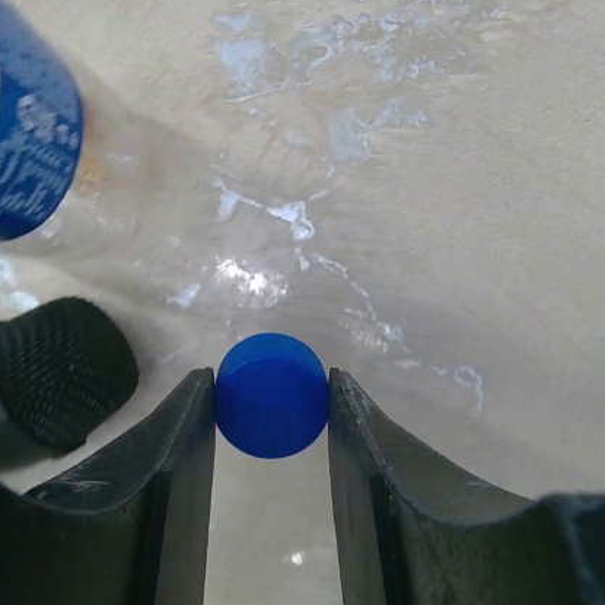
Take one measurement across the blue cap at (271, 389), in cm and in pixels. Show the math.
True size ≈ 3.1 cm
Edges: (271, 334), (271, 458)
Size in the image = 458 - 334 = 124 px
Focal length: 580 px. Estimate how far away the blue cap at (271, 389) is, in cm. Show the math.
Distance from the camera = focal length × true size / size in the image = 580 × 3.1 / 124 = 14.5 cm
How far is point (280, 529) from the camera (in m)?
0.210
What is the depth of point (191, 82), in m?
0.210
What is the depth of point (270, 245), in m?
0.209
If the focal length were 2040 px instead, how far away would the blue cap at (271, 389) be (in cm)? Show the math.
Distance from the camera = focal length × true size / size in the image = 2040 × 3.1 / 124 = 51.0 cm
